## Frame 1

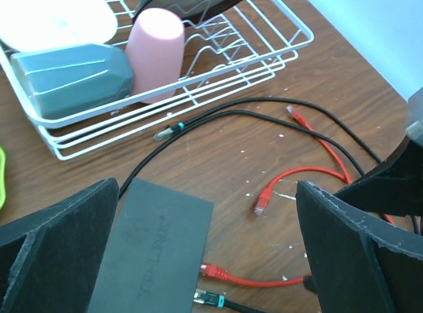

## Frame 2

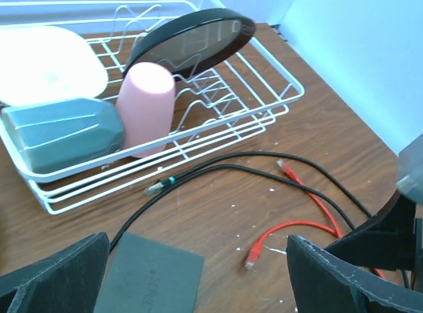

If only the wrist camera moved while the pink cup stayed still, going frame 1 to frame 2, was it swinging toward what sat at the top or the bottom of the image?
The top.
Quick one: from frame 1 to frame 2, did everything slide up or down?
Down.
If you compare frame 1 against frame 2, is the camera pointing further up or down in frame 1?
Down.
